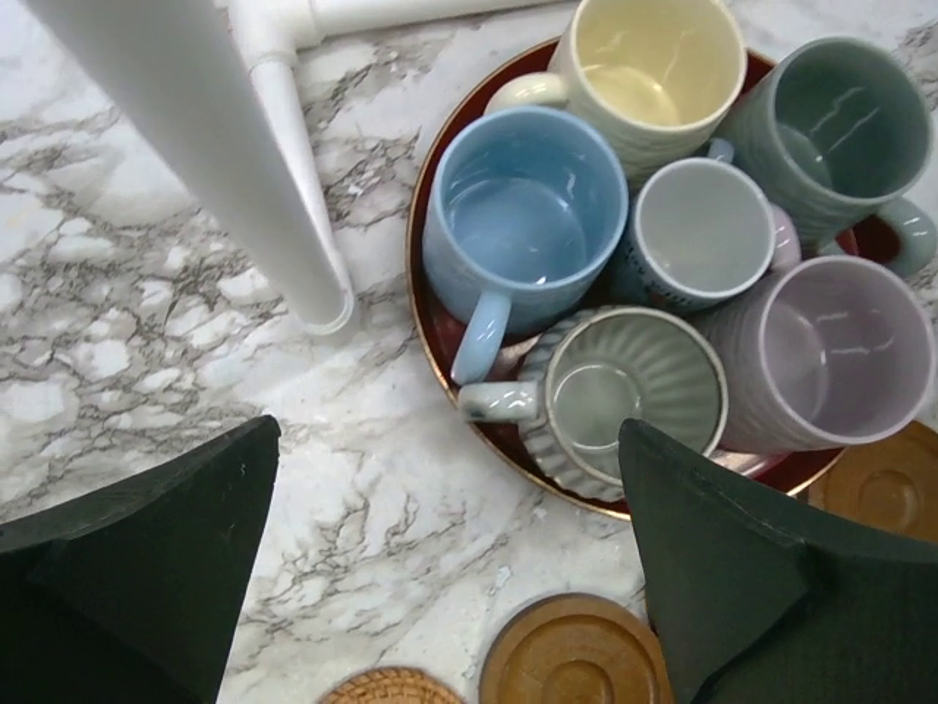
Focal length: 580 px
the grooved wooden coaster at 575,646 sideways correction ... right: 63 millimetres
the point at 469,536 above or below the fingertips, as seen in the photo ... below
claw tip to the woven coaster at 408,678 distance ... 227 millimetres
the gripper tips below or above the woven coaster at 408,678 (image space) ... above
